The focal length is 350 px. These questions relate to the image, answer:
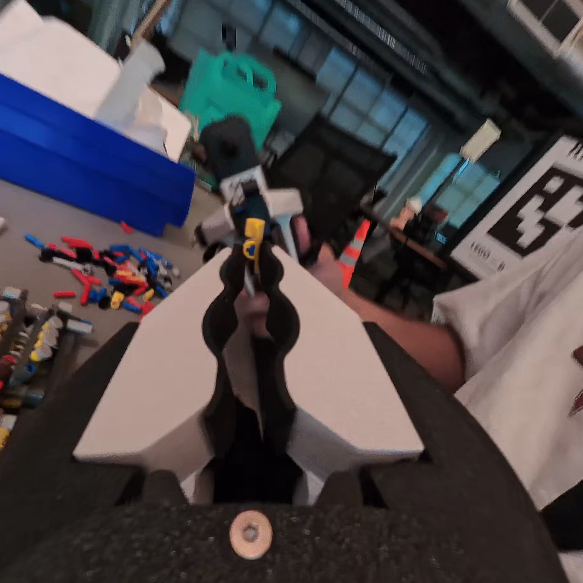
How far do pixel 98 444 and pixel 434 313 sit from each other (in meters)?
0.433

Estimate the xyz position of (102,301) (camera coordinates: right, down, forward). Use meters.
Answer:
(-0.161, 0.007, 0.278)

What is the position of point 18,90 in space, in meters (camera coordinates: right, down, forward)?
(-0.251, -0.184, 0.293)

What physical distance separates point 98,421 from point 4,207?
0.352 metres

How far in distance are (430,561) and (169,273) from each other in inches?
14.85

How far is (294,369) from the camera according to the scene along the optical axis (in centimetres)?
8.2

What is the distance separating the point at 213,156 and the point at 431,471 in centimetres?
29.6

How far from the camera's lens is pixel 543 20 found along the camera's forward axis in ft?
10.287

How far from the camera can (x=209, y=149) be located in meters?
0.298

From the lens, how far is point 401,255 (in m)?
3.915

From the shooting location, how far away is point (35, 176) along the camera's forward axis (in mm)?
345

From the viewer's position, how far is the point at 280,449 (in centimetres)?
24.7

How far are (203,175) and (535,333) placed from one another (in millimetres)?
798

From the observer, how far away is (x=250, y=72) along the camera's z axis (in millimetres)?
1174

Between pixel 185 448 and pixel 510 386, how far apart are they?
1.019 feet

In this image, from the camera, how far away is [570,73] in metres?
3.529

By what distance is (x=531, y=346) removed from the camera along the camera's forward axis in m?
0.311

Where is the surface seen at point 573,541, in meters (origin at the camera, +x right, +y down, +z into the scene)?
(0.163, 0.147, 0.224)
